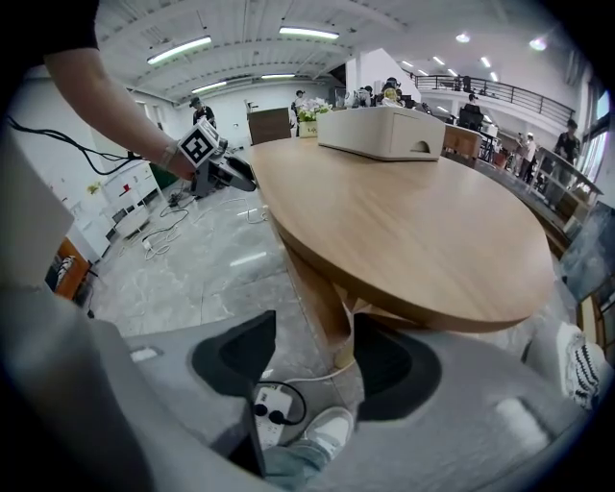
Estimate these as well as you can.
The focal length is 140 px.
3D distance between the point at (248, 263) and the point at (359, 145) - 670 mm.
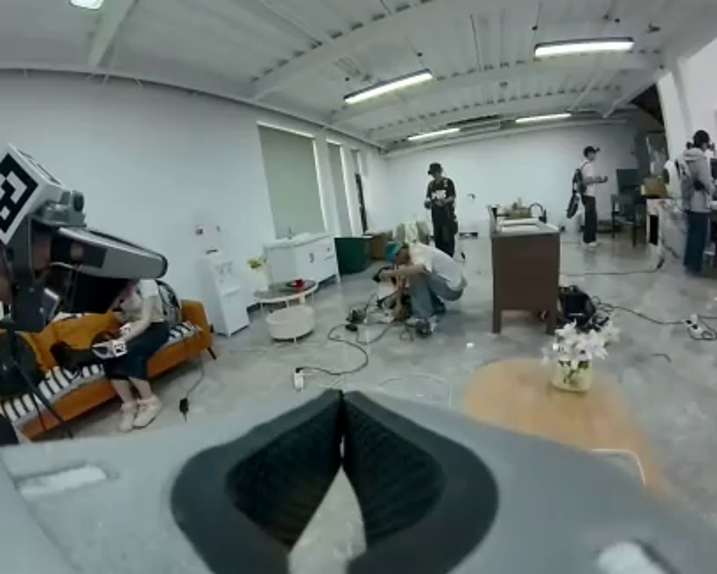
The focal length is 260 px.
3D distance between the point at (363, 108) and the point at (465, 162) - 2776 mm.
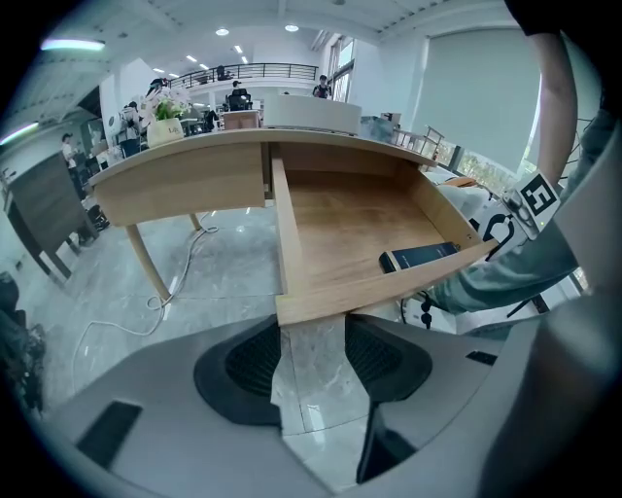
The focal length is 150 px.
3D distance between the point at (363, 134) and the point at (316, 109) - 2477 mm.
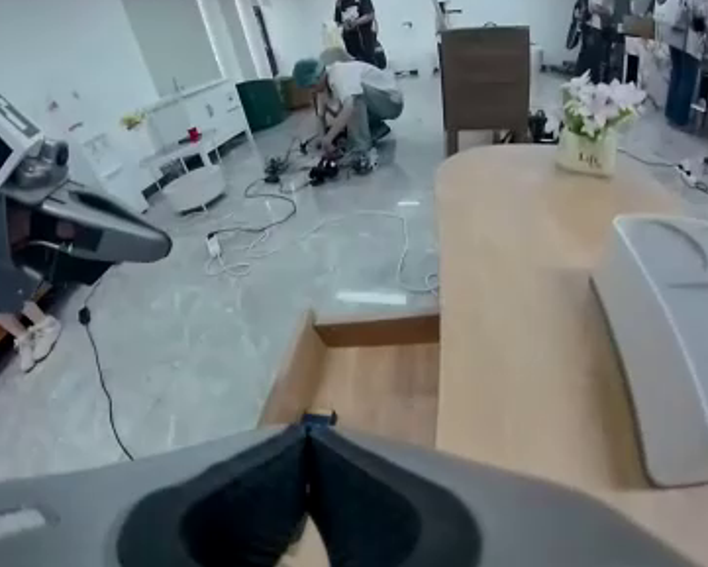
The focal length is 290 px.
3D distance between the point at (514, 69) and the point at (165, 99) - 2944 mm.
